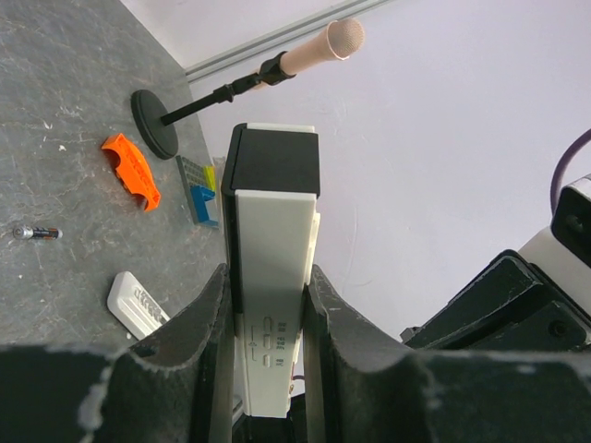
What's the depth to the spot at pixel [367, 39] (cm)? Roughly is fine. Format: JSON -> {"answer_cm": 93}
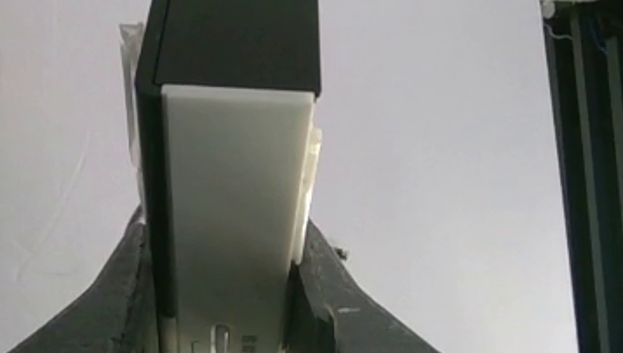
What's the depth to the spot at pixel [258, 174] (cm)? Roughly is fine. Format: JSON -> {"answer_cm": 10}
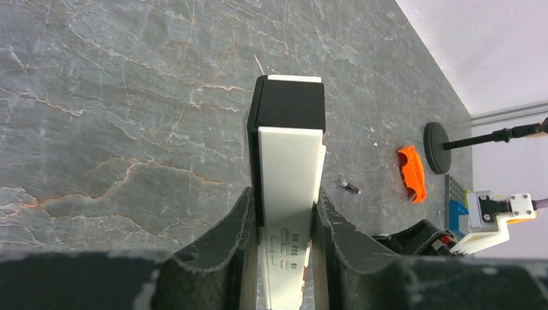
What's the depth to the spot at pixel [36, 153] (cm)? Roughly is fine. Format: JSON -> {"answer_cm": 21}
